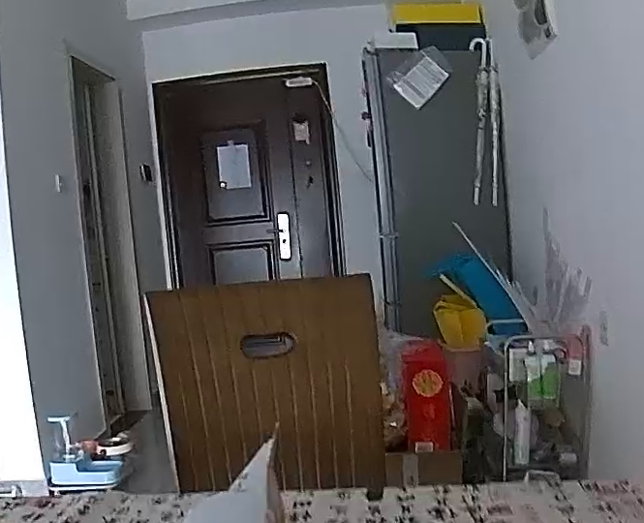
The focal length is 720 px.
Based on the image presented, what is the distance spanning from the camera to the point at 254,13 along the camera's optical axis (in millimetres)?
4727

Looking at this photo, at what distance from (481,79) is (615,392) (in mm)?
1690

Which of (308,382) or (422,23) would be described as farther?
(422,23)

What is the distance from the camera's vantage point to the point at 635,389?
1.60 m

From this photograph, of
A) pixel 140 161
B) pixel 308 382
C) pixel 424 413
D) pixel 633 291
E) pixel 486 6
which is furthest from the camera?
pixel 140 161

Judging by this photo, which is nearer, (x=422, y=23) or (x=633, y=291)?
(x=633, y=291)

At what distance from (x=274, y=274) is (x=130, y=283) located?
3.678 ft

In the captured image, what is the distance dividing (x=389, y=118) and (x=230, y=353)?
2.07 metres

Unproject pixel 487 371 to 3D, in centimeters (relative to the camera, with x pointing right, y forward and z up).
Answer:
(52.5, 222.6, -32.7)

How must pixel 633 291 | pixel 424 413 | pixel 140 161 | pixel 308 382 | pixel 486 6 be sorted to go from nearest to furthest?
1. pixel 308 382
2. pixel 633 291
3. pixel 424 413
4. pixel 486 6
5. pixel 140 161

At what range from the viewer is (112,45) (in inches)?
166.28

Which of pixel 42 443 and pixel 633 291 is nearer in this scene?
pixel 633 291

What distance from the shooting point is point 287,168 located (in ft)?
15.86

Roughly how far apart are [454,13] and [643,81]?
1.84 metres

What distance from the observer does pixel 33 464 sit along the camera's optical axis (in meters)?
2.71

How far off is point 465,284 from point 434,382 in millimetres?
895

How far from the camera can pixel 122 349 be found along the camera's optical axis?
12.835 feet

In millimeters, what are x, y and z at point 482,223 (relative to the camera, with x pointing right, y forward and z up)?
(687, 3061, 184)

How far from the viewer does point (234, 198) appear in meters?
4.86

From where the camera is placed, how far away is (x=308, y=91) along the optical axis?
15.728 ft

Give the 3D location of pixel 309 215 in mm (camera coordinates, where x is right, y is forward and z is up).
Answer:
(-79, 4844, 310)

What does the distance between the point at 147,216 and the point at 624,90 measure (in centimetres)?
343.3

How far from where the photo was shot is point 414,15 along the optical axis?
3.20 m
